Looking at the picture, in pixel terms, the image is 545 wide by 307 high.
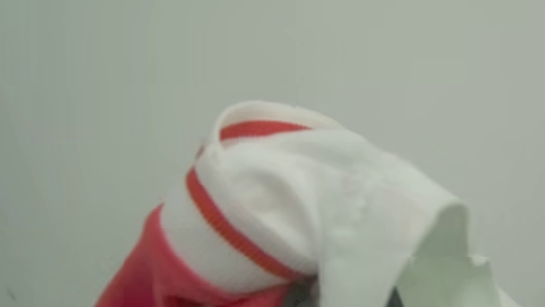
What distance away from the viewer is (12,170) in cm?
85.2

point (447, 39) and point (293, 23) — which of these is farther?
point (293, 23)

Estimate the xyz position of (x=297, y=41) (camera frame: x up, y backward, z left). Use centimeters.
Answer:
(14.0, -58.2, -3.3)

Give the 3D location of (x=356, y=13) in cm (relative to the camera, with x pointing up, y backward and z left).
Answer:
(16.8, -54.3, -10.1)

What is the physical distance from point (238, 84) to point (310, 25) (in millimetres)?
127

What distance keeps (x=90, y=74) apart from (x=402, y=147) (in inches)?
19.57

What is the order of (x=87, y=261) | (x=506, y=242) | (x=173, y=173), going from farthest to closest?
1. (x=87, y=261)
2. (x=173, y=173)
3. (x=506, y=242)

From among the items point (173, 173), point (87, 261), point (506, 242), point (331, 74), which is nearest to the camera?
point (506, 242)

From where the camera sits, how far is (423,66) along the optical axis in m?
0.510

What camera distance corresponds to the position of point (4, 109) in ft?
2.770

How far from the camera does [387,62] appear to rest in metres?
0.530

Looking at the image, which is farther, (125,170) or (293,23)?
(125,170)

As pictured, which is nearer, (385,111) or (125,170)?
(385,111)

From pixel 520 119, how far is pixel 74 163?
0.677 metres

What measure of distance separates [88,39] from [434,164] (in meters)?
0.549

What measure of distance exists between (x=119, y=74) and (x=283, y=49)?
0.890 ft

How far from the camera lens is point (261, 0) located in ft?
1.972

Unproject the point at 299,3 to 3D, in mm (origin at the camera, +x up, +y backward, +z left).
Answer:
(186, -577, -36)

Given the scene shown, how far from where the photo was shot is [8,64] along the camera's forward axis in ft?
2.714

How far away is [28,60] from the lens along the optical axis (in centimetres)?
80.5

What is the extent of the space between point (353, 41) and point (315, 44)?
0.051 metres

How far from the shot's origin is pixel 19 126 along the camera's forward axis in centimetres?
83.2

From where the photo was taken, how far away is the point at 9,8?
2.669 feet
